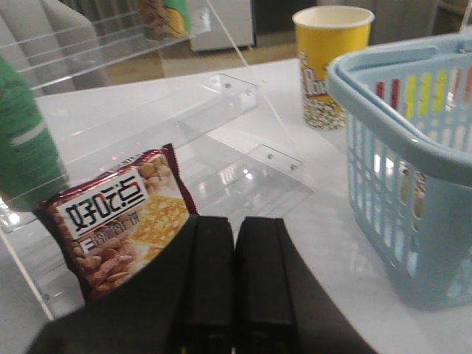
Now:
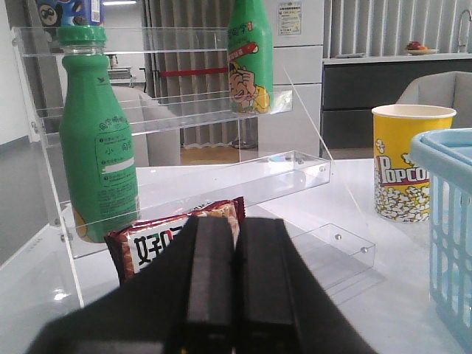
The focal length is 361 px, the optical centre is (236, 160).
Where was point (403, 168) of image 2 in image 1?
[325, 79]
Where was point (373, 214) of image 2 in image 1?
[302, 124]
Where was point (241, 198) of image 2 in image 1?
[170, 145]
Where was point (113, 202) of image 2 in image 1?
[33, 172]
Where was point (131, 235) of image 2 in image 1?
[61, 206]
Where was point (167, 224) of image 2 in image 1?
[96, 187]
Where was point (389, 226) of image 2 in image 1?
[315, 136]
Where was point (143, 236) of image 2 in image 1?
[74, 204]
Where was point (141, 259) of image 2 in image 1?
[78, 226]
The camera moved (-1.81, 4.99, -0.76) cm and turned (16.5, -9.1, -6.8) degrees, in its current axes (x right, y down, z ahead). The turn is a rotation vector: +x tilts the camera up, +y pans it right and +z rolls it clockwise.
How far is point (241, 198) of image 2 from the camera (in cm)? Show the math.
Match in image 1: (170, 145)
Lens distortion: small
With the camera's turn undone = (170, 145) rotated by (-16.5, 9.1, 6.8) degrees = (223, 246)
Shift in y = 246 - 198 = 48 px
Pixels from centre = 246 - 160 = 86 px
Depth = (focal length · move down - pixels from centre · move ahead) / shift = (361 · 4.99 - 86 · (-0.76)) / 48 = (1801.39 - (-65.36)) / 48 = 1866.75 / 48 = 38.9 cm
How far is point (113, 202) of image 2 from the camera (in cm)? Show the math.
Match in image 1: (33, 172)
Lens distortion: small
With the camera's turn undone = (33, 172) rotated by (-16.5, 9.1, 6.8) degrees = (90, 254)
Shift in y = 254 - 202 = 52 px
Pixels from centre = 254 - 160 = 94 px
Depth = (focal length · move down - pixels from centre · move ahead) / shift = (361 · 4.99 - 94 · (-0.76)) / 52 = (1801.39 - (-71.44)) / 52 = 1872.83 / 52 = 36.0 cm
